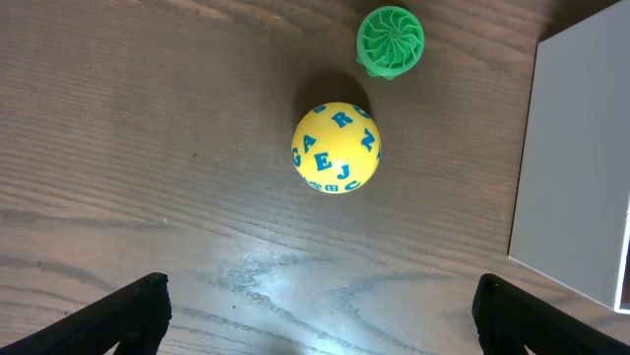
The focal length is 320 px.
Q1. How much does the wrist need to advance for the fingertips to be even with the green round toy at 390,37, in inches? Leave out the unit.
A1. 7.6

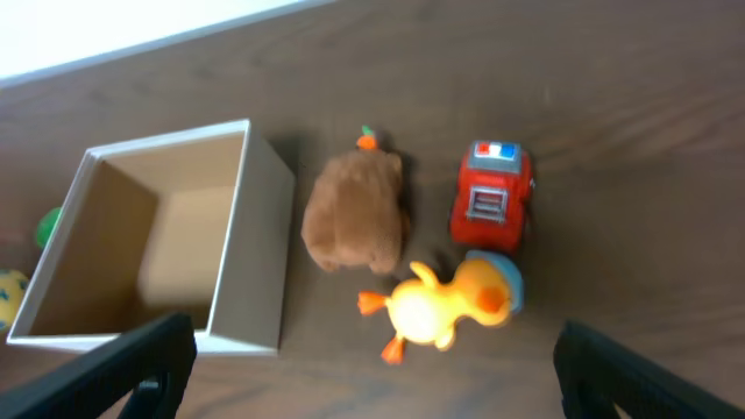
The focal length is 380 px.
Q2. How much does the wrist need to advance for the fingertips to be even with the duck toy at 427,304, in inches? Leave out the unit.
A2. 6.1

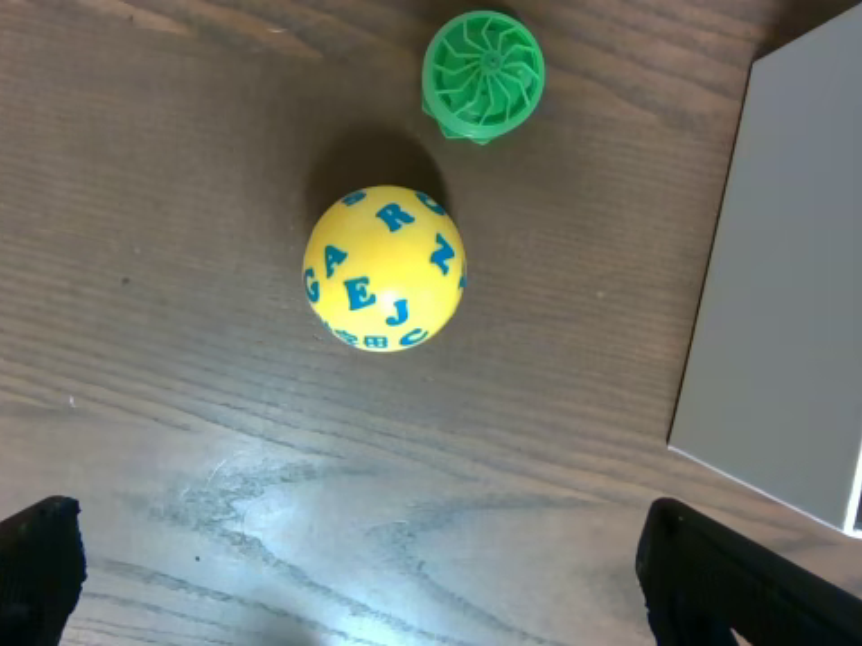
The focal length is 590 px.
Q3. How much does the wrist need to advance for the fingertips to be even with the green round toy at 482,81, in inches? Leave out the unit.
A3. 7.6

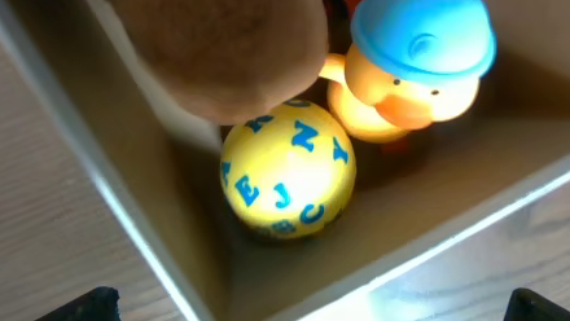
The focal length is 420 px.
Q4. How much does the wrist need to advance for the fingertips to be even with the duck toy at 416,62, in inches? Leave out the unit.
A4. 2.8

